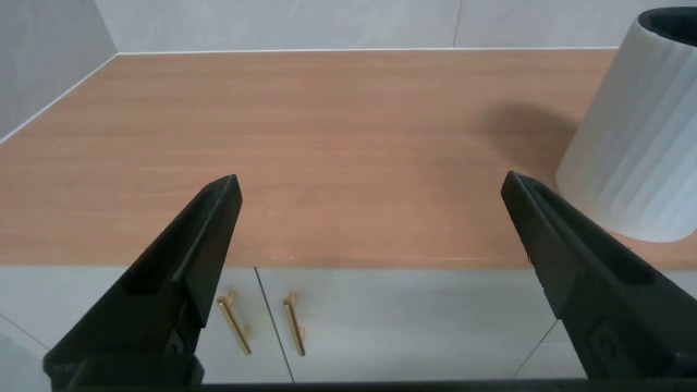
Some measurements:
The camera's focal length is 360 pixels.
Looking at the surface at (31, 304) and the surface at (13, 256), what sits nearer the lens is the surface at (13, 256).
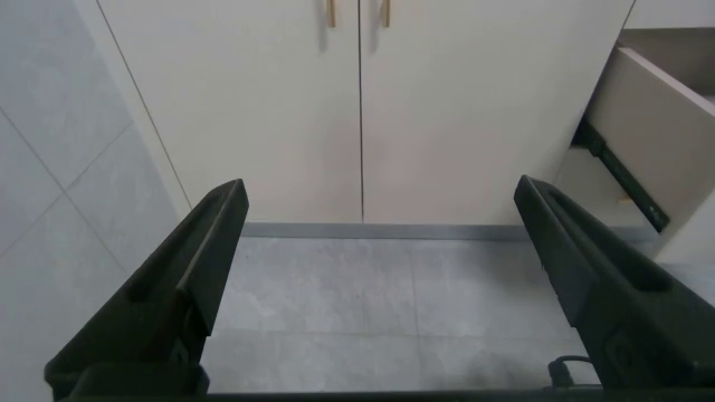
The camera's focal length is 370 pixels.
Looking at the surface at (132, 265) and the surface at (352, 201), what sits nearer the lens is the surface at (132, 265).
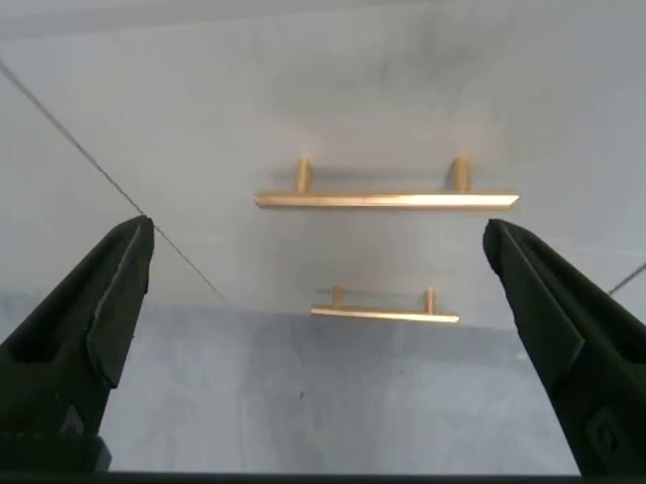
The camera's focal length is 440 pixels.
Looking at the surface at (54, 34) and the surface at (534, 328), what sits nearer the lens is the surface at (534, 328).
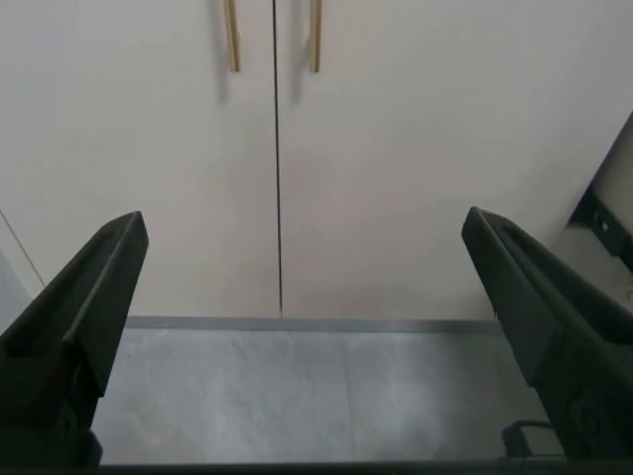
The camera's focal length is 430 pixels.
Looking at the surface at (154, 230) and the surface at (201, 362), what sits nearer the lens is the surface at (154, 230).
